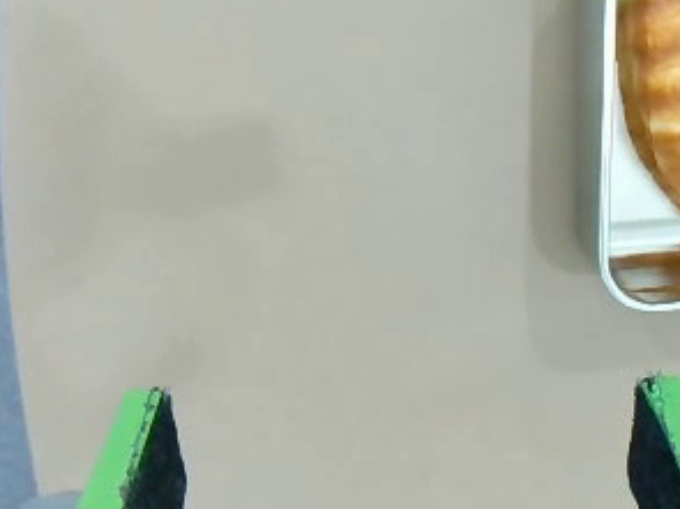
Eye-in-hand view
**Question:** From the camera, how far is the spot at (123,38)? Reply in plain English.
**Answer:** From where the picture was taken, the spot at (123,38) is about 0.358 m away.

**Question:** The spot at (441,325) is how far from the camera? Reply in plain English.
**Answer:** In camera coordinates, the spot at (441,325) has a depth of 0.412 m.

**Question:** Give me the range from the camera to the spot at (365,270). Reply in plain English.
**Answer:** The image puts the spot at (365,270) at a depth of 0.399 m.

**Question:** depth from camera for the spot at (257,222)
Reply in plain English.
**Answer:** Judging by eye, the spot at (257,222) is 0.388 m from the camera.

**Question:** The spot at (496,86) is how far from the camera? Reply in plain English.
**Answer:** From the lens, the spot at (496,86) is about 0.380 m away.

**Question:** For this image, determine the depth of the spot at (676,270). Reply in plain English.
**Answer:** The spot at (676,270) has a depth from the camera of 0.404 m.

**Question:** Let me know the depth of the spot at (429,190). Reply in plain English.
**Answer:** The spot at (429,190) is at a depth of 0.391 m.

